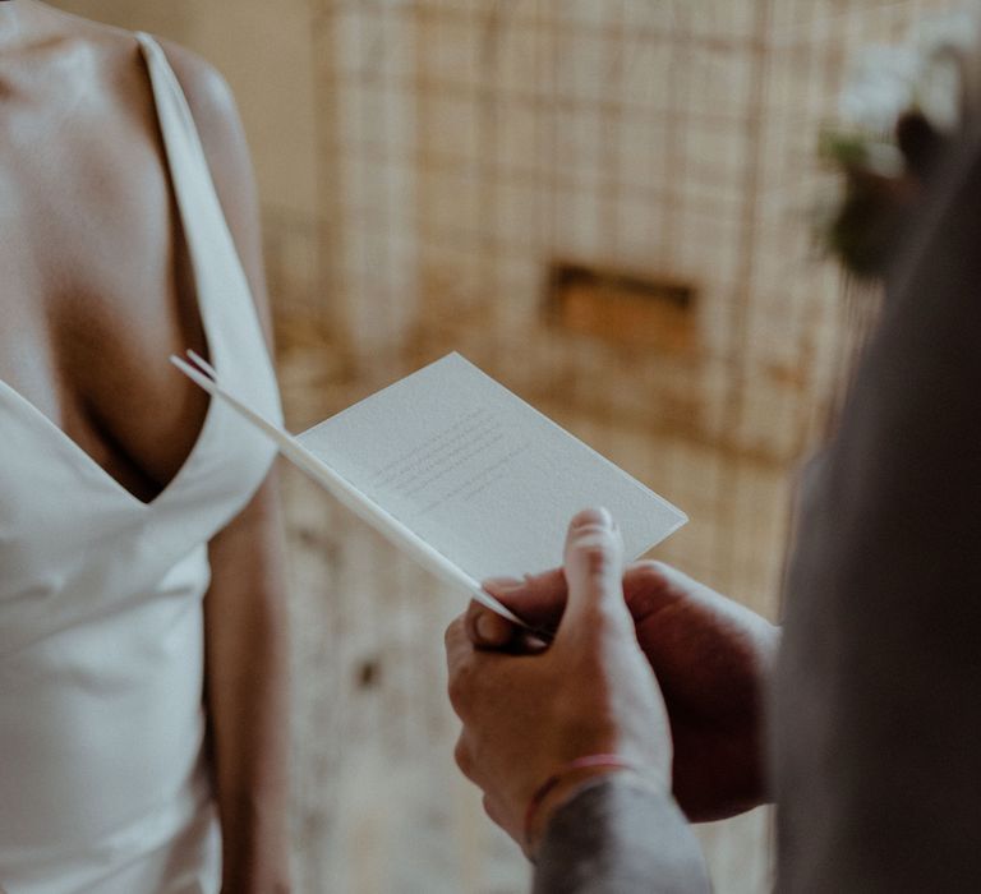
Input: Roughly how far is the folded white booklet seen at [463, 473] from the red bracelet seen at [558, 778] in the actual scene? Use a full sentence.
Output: The folded white booklet seen at [463, 473] and the red bracelet seen at [558, 778] are 185 millimetres apart.
